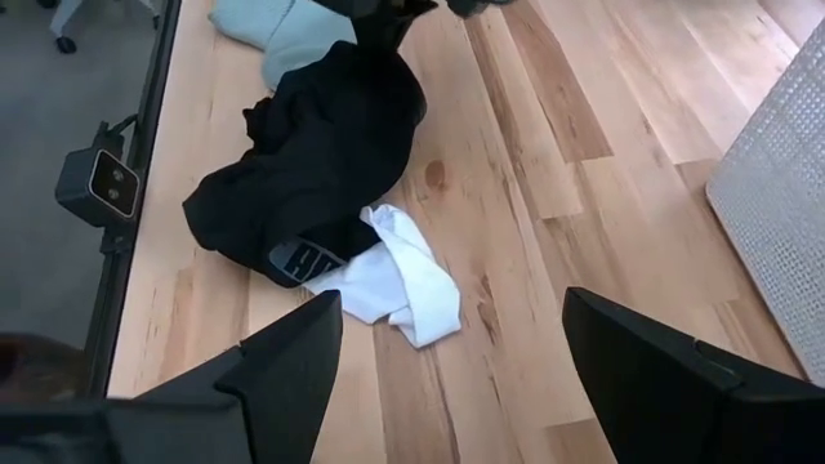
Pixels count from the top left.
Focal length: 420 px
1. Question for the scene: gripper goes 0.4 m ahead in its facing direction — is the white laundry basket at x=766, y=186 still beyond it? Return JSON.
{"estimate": false}
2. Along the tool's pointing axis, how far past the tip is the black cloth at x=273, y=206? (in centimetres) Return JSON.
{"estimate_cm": 17.3}
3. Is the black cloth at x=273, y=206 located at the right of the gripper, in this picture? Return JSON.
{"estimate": false}
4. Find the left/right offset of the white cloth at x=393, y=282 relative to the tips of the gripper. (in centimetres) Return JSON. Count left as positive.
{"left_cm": 3.0}
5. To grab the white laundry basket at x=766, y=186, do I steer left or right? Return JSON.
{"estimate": "right"}
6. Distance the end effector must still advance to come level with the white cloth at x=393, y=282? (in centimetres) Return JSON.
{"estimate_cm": 16.6}
